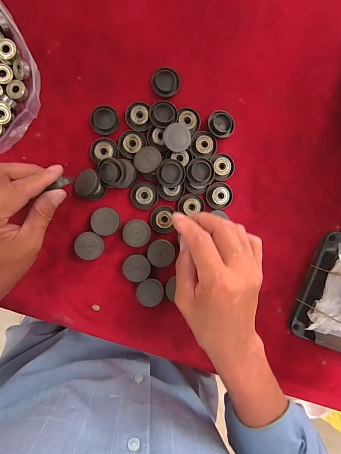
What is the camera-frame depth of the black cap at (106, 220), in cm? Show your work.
Opposite edges: (90, 221), (120, 221)
Physical size across the view ≈ 3.6 cm
Size in pixels = 120 − 90 = 30 px
Focal length ≈ 260 px
Depth = focal length × physical size ÷ size in pixels = 260 × 3.6 ÷ 30 = 31.2 cm
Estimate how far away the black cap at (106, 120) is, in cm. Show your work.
Opposite edges: (104, 105), (104, 135)
Physical size across the view ≈ 3.6 cm
Size in pixels = 135 − 105 = 30 px
Depth = focal length × physical size ÷ size in pixels = 260 × 3.6 ÷ 30 = 31.2 cm
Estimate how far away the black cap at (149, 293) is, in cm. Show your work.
Opposite edges: (149, 278), (149, 307)
Physical size across the view ≈ 3.6 cm
Size in pixels = 307 − 278 = 29 px
Depth = focal length × physical size ÷ size in pixels = 260 × 3.6 ÷ 29 = 32.3 cm
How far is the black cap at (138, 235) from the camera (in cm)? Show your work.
Opposite edges: (121, 233), (151, 233)
Physical size across the view ≈ 3.5 cm
Size in pixels = 151 − 121 = 30 px
Depth = focal length × physical size ÷ size in pixels = 260 × 3.5 ÷ 30 = 30.3 cm
